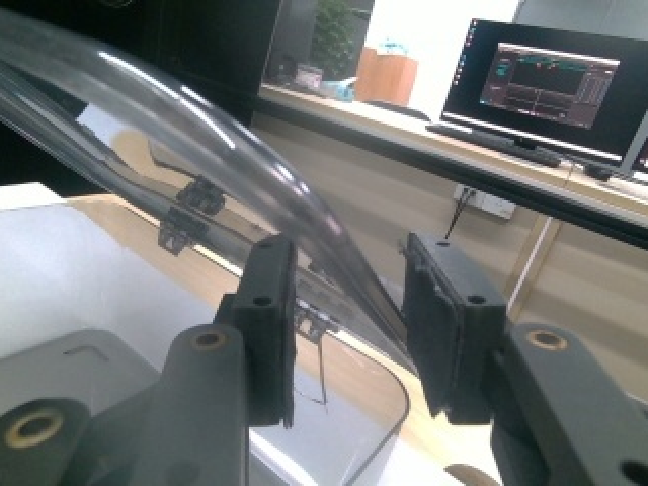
(1) How do pixel column 351, row 53 and pixel column 223, row 82 compare, which is closer to the camera?
Solution: Pixel column 223, row 82, I think.
(2) How far is pixel column 557, row 79 from where the picture was taken?
Solution: It's about 1.42 meters away.
(3) I'm trying to figure out if pixel column 478, row 140 or pixel column 410, row 82 is closer to the camera. Which?
Solution: Pixel column 478, row 140 is closest.
(4) Which one is more in the foreground, pixel column 529, row 414 or pixel column 578, row 138?
Solution: Pixel column 529, row 414 is in front.
(5) Distance of pixel column 529, row 414 relative to pixel column 478, row 140?
Solution: The distance is about 1.54 meters.
